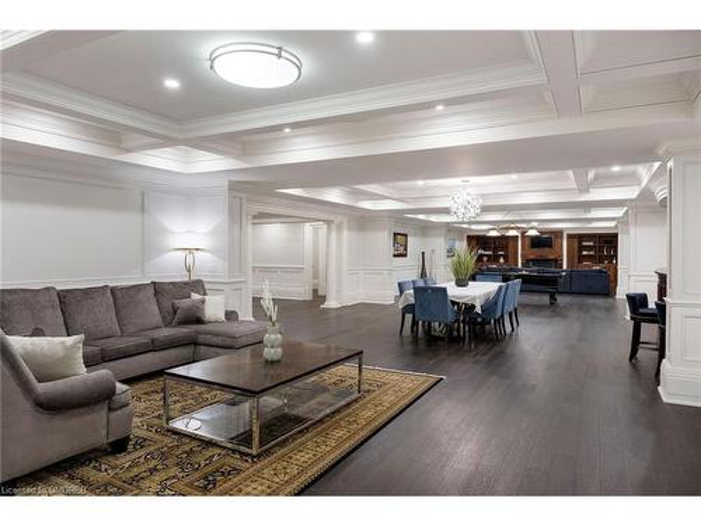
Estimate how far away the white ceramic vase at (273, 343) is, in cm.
371.9
